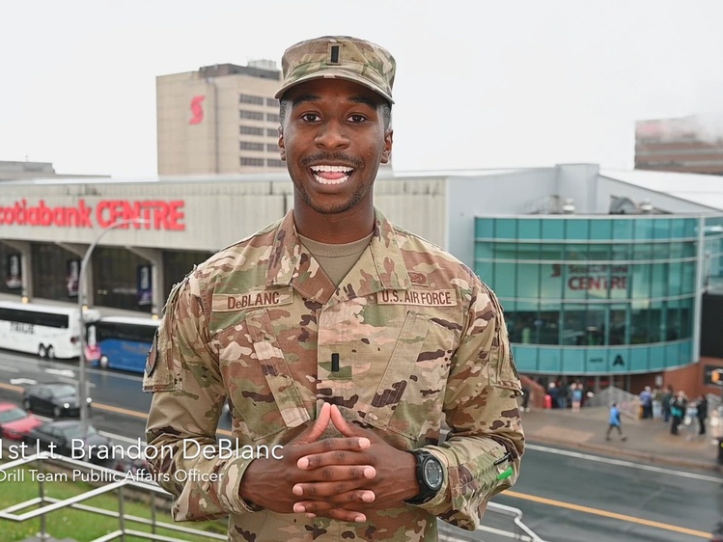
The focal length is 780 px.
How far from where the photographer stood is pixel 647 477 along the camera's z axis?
21.8 meters

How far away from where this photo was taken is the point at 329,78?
295 centimetres

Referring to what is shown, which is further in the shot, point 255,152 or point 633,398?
point 255,152

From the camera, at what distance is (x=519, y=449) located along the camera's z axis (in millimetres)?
3307

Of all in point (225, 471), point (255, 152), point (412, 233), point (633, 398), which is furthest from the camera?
point (255, 152)

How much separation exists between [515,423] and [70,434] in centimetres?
1855

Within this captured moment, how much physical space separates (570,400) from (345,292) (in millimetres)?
29022

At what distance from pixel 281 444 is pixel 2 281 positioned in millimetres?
51628

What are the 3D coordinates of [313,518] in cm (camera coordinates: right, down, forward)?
(-19, 97, 305)

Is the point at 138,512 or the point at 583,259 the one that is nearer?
the point at 138,512

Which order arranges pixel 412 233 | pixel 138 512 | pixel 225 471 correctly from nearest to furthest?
pixel 225 471, pixel 412 233, pixel 138 512

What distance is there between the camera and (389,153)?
332 centimetres

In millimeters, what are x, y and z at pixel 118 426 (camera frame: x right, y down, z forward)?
(-8009, 5132, 25382)

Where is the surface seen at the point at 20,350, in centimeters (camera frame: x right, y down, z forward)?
(-1729, 404, 3892)

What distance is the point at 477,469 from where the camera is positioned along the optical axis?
304 cm

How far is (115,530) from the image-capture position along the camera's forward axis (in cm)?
1023

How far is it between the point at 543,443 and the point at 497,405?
77.3 ft

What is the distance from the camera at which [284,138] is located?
3152mm

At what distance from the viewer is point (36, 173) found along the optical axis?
1279 inches

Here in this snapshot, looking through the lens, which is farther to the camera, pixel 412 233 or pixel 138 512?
pixel 138 512

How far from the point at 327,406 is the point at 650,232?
30.5m

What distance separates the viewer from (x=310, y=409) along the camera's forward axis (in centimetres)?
306

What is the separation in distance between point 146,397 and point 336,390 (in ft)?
93.9
